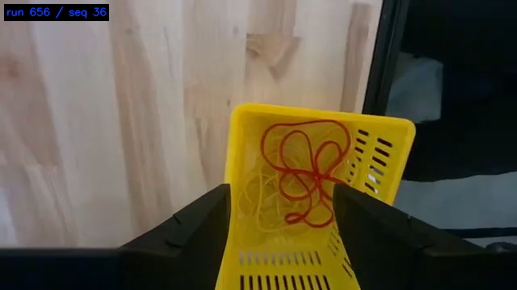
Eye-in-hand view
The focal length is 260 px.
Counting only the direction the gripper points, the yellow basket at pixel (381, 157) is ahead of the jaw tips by seventy-six millimetres.
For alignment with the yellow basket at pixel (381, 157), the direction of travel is right.
